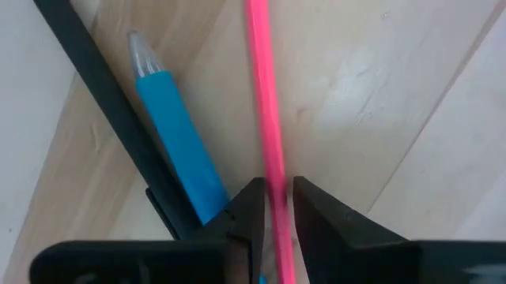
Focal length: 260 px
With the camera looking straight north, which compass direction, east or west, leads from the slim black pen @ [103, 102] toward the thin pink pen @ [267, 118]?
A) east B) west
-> A) east
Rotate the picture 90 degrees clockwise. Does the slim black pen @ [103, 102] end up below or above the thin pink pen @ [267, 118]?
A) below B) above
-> B) above
